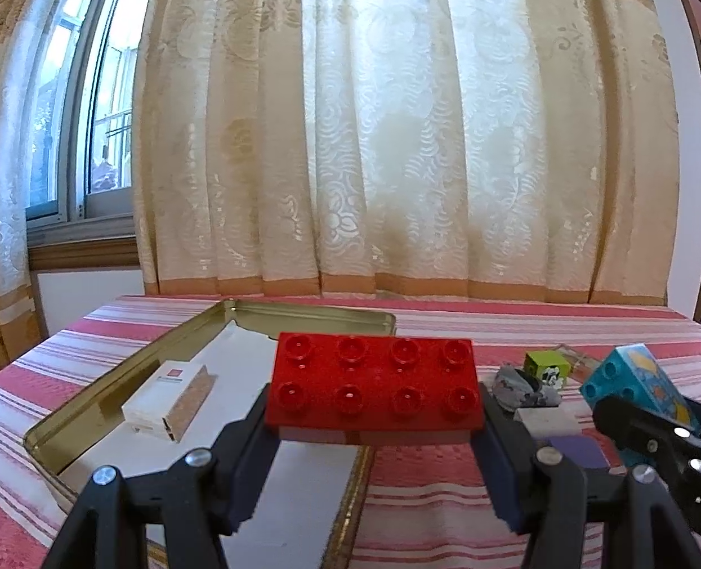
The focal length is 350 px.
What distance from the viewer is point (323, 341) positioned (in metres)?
0.101

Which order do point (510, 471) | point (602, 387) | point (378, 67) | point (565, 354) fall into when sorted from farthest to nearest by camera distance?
point (378, 67) → point (565, 354) → point (602, 387) → point (510, 471)

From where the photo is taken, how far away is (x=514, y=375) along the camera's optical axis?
0.247 metres

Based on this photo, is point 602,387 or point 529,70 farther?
point 529,70

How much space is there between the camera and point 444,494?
0.175 meters

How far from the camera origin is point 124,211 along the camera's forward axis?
684 mm

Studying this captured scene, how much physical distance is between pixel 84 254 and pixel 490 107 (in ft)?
2.808

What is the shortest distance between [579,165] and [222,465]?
64.5 cm

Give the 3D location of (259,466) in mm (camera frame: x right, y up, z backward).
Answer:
(-25, -49, -81)

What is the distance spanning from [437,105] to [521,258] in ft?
0.947

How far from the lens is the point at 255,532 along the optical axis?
14.2 cm

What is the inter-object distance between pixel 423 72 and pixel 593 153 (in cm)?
32.7

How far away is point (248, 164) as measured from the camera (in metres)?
0.505

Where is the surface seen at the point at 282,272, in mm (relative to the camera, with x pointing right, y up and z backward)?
(-111, 21, -552)

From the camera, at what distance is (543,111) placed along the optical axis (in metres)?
0.449

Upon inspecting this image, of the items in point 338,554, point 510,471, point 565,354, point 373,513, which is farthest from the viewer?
point 565,354

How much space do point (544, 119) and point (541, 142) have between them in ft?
0.137

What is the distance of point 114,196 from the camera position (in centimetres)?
67.8

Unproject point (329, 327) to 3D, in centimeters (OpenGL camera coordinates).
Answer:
(-2.2, -4.6, -36.0)

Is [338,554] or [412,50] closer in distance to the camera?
[338,554]

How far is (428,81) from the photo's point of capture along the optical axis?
449mm

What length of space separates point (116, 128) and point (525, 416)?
190.5cm

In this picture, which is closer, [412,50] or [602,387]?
[602,387]
